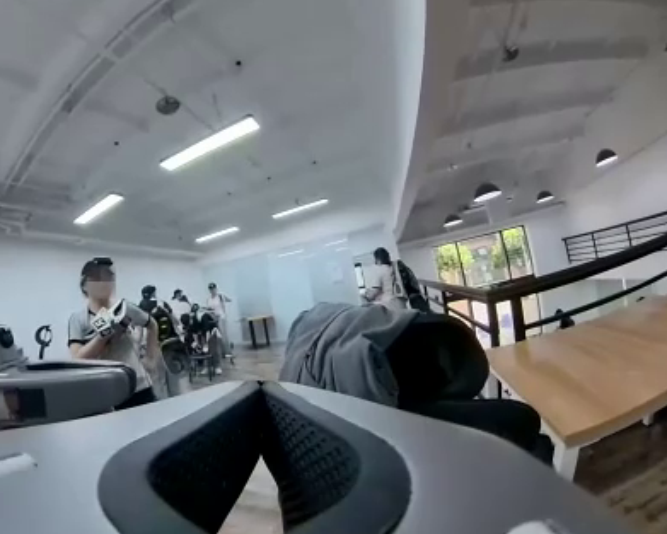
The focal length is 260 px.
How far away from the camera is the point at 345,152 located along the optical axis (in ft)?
16.27

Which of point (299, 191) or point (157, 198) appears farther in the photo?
point (299, 191)

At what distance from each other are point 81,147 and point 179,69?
191.4 centimetres

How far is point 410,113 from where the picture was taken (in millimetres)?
1781

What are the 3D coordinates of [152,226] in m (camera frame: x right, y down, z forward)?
(-4.199, -0.960, 5.036)

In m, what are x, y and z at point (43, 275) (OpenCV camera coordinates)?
(-5.161, 0.242, 2.828)

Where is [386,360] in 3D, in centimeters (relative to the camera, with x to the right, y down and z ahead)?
(7.4, 12.6, 35.1)

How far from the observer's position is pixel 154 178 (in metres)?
3.67

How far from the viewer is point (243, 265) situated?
6359mm

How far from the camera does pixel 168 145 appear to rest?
303.4 centimetres

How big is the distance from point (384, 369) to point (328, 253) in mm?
5985

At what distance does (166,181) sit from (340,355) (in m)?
4.98

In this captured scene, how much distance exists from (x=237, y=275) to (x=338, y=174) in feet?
11.72

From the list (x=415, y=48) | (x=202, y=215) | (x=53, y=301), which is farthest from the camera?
(x=202, y=215)

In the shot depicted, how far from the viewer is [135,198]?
4.09 meters

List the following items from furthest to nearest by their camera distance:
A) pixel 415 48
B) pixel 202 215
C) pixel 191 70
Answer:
1. pixel 202 215
2. pixel 191 70
3. pixel 415 48

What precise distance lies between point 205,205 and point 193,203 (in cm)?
35.6

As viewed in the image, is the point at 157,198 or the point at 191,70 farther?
the point at 157,198

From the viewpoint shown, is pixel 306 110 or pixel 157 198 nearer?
pixel 306 110

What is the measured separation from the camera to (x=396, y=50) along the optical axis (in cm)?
149.9

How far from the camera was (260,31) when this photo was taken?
188.0 cm

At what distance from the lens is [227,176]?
178.44 inches

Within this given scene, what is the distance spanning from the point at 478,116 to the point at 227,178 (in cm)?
491.8
